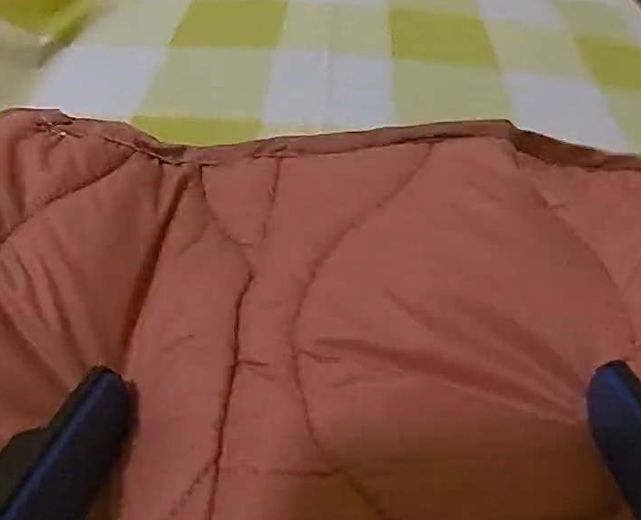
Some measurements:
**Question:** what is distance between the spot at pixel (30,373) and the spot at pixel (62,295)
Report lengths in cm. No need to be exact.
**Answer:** 2

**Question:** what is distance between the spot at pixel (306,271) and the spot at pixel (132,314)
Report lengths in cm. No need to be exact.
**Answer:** 5

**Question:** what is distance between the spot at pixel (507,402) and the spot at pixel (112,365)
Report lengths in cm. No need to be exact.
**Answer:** 9

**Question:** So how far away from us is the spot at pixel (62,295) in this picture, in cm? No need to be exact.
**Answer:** 13

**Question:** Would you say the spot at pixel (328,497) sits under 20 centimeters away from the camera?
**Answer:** Yep

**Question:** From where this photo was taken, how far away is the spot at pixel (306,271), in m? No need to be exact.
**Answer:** 0.14

